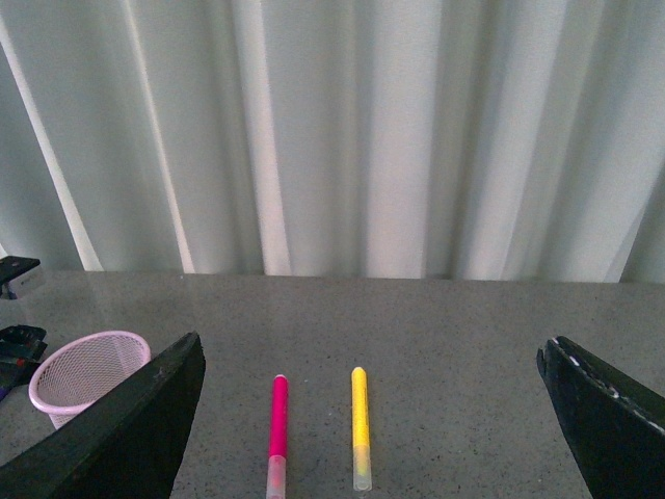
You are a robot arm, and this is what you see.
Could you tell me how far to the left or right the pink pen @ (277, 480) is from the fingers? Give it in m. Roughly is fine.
left 0.06
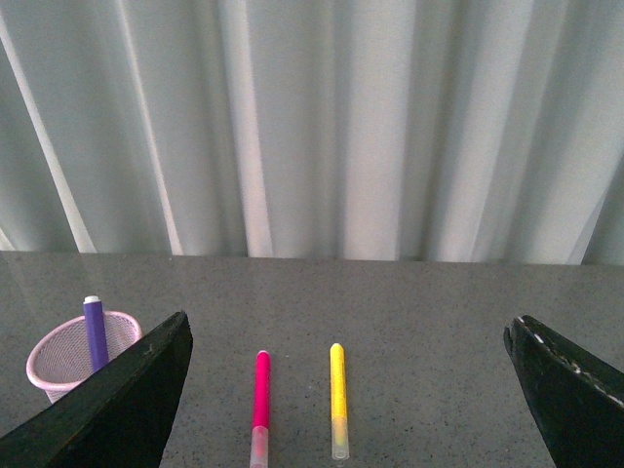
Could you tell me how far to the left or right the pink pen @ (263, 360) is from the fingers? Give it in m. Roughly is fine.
left 0.07
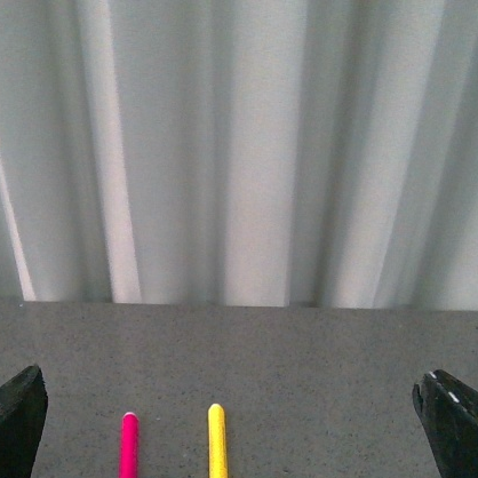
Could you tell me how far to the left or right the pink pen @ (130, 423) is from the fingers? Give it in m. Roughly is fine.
left 0.07
